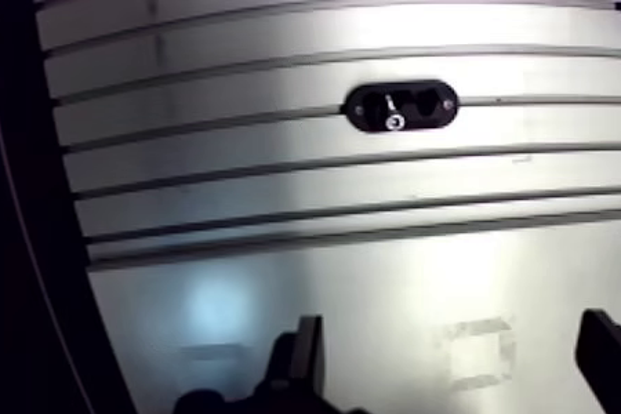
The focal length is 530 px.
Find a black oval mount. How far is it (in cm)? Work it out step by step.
Position in the image: (413, 105)
Endpoints: (342, 110), (458, 102)
Apparent size = sqrt((458 - 342)**2 + (110 - 102)**2) = 116 px
Real size ~ 10.7 cm
Depth = focal length * real size / apparent size = 530 * 10.7 / 116 = 48.9 cm
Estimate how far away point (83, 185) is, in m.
0.48
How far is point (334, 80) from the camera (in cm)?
46.1
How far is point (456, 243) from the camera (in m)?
0.53
